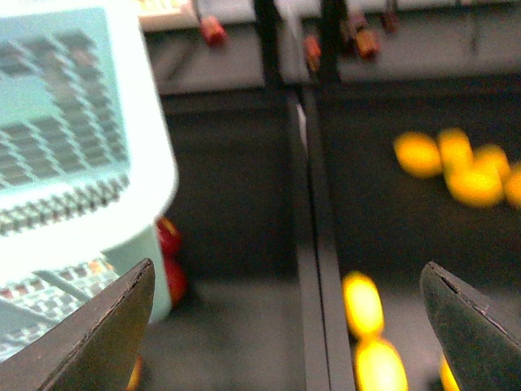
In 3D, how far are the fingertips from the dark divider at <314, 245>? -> Around 43.6 centimeters, I'd say.
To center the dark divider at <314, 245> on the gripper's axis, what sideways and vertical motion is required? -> Shift 7.8 centimeters right and 25.8 centimeters down.
